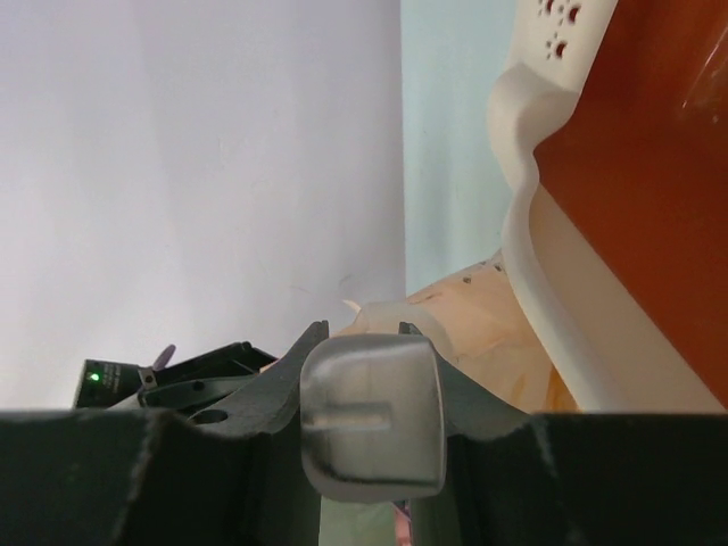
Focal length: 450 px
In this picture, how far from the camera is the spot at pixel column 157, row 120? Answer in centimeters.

around 77 centimeters

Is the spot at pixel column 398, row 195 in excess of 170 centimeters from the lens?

no

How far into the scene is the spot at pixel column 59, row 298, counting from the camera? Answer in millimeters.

around 828 millimeters

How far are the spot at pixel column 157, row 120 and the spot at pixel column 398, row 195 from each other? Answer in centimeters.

around 46 centimeters

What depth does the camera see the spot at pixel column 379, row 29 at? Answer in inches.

around 32 inches

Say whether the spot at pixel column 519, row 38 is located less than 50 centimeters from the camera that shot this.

yes

